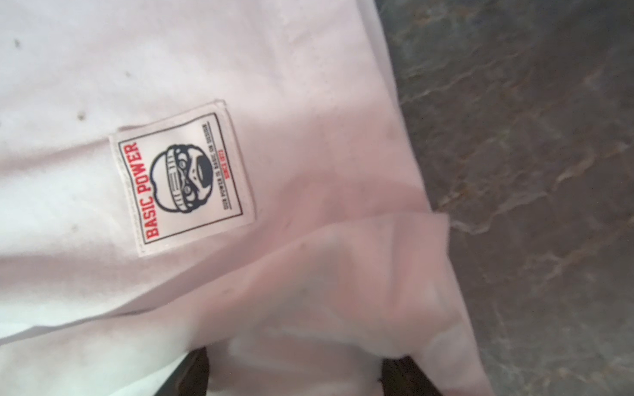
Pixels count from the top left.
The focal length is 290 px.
Q: What's the depth of the sewn label at 182,178 in this frame, in inches? Use a full sentence.
A: In camera coordinates, the sewn label at 182,178 has a depth of 3.5 inches.
Q: Point 95,41 and the sewn label at 182,178: distance, in inches? Use a full sentence.
A: Point 95,41 and the sewn label at 182,178 are 1.9 inches apart.
Q: In three-dimensional space, how far apart are point 74,369 and point 26,111, in inches? Use a full sentence.
A: From point 74,369 to point 26,111 it is 3.1 inches.
Q: distance from camera to point 502,339, in inches? Use a full sentence.
A: Measured from the camera, point 502,339 is 3.9 inches away.
